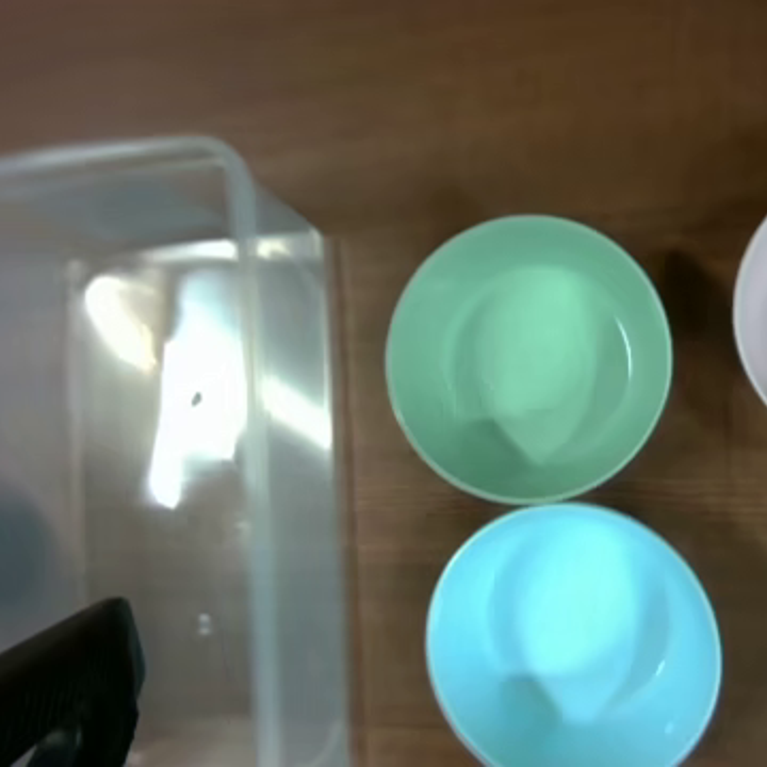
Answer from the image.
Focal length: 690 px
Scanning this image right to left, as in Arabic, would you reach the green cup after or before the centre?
before
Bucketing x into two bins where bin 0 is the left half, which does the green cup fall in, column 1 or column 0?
column 1
